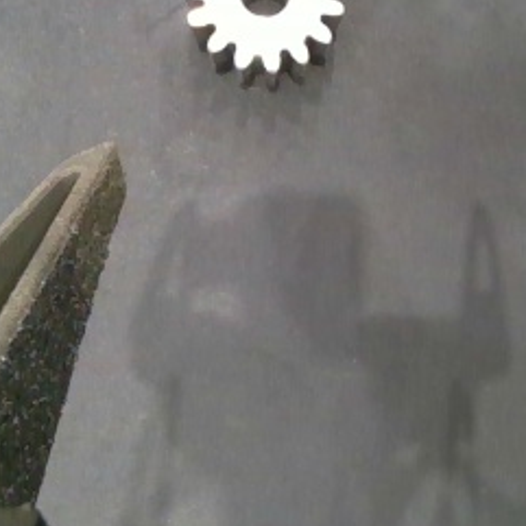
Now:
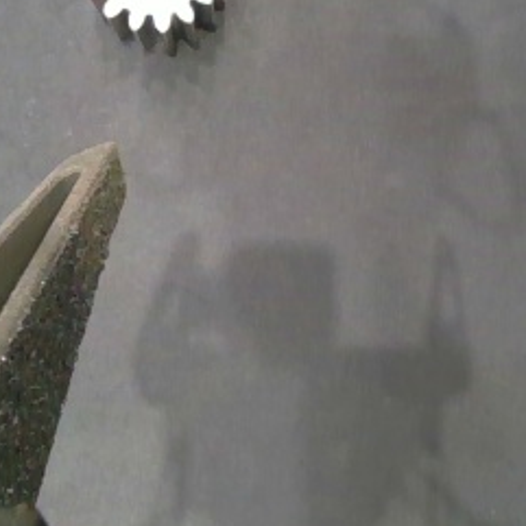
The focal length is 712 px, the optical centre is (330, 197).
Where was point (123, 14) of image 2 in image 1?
[228, 48]
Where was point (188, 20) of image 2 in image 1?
[302, 60]
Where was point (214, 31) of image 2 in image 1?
[323, 66]
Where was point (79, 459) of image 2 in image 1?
out of view
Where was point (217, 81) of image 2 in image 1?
[321, 123]
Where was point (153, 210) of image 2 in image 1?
[241, 265]
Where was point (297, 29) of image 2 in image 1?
[415, 68]
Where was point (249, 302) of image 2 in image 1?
[341, 374]
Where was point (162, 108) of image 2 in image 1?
[258, 149]
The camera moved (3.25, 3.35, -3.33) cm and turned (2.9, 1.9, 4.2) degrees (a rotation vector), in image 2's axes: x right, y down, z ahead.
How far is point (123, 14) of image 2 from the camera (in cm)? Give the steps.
Match in image 1: (228, 48)
Lens distortion: small
Without the rotation = (228, 48) rotated by (-2.9, -1.9, -4.2) degrees = (196, 93)
Disparity in y = 93 - 14 = 79 px
Pixels from centre = 93 - 197 = -104 px
Depth = (focal length * move down - pixels from centre * move ahead) / disparity = (712 * 3.35 - (-104) * (-3.33)) / 79 = (2385.2 - 346.32) / 79 = 2038.88 / 79 = 25.8 cm
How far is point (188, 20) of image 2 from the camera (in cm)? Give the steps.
Match in image 1: (302, 60)
Lens distortion: small
Without the rotation = (302, 60) rotated by (-2.9, -1.9, -4.2) degrees = (270, 100)
Disparity in x = 270 - 188 = 82 px
Pixels from centre = 270 - 330 = -60 px
Depth = (focal length * move right - pixels from centre * move ahead) / disparity = (712 * 3.25 - (-60) * (-3.33)) / 82 = (2314 - 199.8) / 82 = 2114.2 / 82 = 25.8 cm
